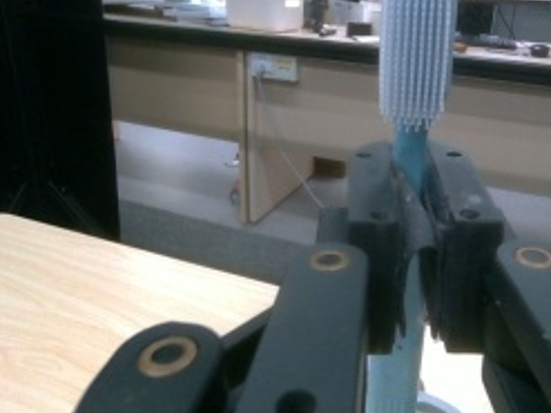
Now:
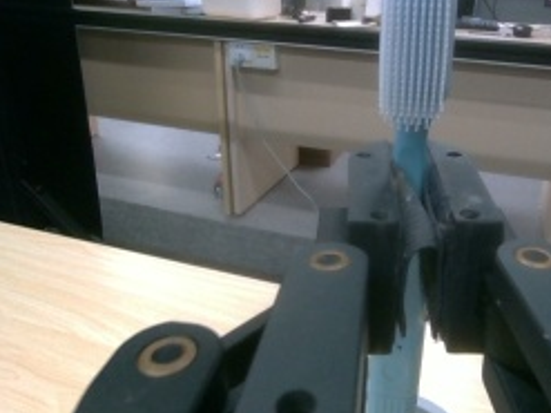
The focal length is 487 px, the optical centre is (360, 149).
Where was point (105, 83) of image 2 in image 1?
[130, 90]
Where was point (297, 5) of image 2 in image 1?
[319, 19]
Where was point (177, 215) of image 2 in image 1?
[194, 220]
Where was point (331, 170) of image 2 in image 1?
[344, 181]
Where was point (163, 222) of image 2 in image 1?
[180, 226]
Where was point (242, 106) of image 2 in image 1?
[261, 115]
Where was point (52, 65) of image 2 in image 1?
[83, 72]
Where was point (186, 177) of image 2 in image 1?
[203, 183]
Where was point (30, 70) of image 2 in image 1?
[61, 75]
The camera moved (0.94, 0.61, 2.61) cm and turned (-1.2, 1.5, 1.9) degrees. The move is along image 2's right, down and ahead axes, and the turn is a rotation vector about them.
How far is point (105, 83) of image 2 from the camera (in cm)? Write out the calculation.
Match in image 1: (130, 90)
Lens distortion: small
With the camera's turn undone = (130, 90) rotated by (1.2, -1.5, -1.9) degrees = (112, 87)
Parallax in x = 112 − 105 = 7 px, too small to triangulate
Depth by eye ≈ 179.7 cm
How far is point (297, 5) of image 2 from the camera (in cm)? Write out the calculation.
Match in image 1: (319, 19)
Lens distortion: small
With the camera's turn undone = (319, 19) rotated by (1.2, -1.5, -1.9) degrees = (301, 9)
Parallax in x = 301 − 297 = 4 px, too small to triangulate
Depth by eye ≈ 165.0 cm
